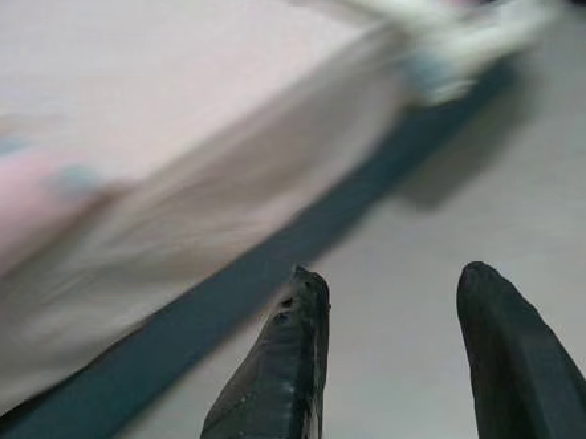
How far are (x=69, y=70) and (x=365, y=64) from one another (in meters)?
0.541

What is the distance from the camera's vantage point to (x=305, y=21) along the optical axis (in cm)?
104.8

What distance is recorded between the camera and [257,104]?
35.73 inches

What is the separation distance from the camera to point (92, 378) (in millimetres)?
899

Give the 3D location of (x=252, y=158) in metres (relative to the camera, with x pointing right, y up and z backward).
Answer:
(-0.066, 0.102, -0.922)

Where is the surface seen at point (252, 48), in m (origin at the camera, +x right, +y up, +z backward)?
(-0.072, 0.312, -1.011)

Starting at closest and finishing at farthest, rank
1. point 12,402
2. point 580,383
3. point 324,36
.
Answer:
point 580,383 → point 12,402 → point 324,36

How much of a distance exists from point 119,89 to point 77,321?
40.7 cm

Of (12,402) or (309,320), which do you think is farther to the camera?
(12,402)

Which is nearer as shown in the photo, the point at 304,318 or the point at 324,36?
the point at 304,318

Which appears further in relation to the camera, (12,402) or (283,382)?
(12,402)

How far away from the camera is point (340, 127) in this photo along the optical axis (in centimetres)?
103.0

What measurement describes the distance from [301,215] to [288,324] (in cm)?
100.1

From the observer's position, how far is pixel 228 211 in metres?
0.932

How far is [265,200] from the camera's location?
977 mm

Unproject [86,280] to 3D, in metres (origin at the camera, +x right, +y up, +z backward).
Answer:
(-0.296, -0.089, -0.808)

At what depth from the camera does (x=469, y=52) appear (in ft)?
3.260

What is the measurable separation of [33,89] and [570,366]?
1086mm

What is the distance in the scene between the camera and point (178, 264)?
0.904 metres

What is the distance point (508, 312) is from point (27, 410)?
0.918m

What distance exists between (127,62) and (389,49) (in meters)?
0.484

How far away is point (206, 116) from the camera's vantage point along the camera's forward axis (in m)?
0.896

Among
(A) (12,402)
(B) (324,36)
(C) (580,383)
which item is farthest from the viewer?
(B) (324,36)
